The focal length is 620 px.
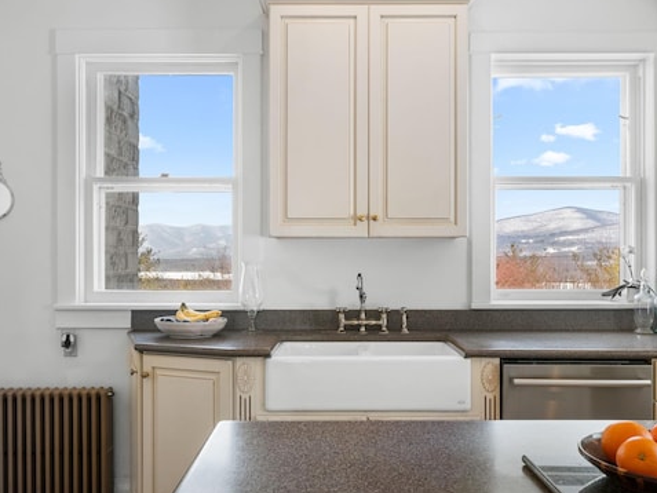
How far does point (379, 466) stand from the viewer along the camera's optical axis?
109cm

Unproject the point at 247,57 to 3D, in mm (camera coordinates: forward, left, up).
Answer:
(3127, 406, 946)

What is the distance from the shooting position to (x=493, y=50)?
3104 mm

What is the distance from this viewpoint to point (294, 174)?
109 inches

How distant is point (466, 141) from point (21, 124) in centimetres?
219

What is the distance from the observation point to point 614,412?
242cm

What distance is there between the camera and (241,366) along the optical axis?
2.51 metres

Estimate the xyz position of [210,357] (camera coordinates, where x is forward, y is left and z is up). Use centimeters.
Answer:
(255, 49, -45)

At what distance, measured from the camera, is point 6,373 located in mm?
3149

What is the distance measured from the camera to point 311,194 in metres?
2.78

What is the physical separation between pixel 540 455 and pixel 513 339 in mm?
1672

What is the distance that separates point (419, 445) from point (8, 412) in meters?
2.44

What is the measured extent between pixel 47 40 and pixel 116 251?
1.11m

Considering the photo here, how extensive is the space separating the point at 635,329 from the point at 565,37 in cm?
148

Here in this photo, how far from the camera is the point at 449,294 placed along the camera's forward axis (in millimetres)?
3121

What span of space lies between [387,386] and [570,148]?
1671 mm

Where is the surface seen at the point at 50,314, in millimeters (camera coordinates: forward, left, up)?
(3153, 1404, -345)

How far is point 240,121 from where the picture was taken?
10.4 ft
